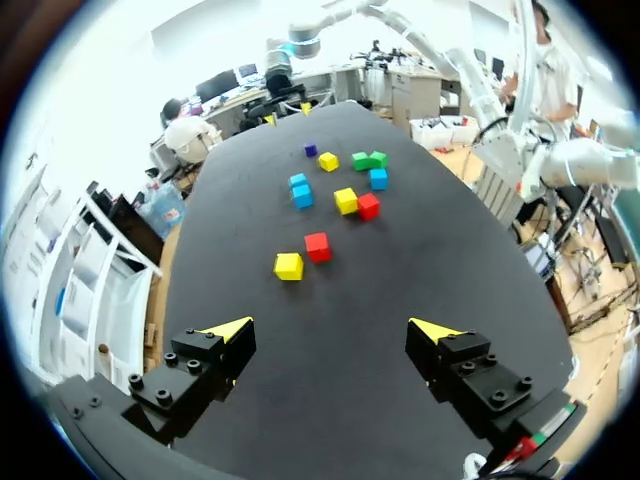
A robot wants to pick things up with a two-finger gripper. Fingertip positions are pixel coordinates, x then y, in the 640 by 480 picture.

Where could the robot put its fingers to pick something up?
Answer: [[320, 171], [338, 160]]

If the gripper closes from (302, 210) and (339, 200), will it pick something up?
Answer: No

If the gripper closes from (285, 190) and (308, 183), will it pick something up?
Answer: No

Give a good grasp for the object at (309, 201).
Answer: [[291, 203], [316, 196]]

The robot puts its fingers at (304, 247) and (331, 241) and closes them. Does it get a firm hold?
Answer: Yes

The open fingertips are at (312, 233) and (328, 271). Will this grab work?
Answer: Yes

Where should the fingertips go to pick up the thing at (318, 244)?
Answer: [[303, 254], [335, 246]]

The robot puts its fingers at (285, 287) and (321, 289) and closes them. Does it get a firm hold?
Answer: No

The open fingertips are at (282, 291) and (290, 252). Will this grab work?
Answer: Yes

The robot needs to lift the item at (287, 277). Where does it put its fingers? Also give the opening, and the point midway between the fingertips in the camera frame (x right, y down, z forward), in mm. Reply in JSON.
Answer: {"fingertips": [[274, 267], [310, 269]], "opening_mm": 60, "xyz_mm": [-59, 36, 321]}

